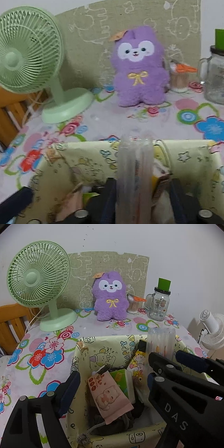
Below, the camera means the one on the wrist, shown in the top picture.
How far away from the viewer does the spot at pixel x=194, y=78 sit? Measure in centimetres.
approx. 43.3 centimetres
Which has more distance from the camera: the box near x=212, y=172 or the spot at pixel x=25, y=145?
the spot at pixel x=25, y=145
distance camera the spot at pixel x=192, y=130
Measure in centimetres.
approx. 29.0 centimetres
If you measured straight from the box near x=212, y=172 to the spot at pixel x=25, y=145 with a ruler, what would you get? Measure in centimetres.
approx. 42.3 centimetres
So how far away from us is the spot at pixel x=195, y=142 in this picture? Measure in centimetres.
approx. 14.4 centimetres
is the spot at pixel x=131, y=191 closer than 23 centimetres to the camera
yep
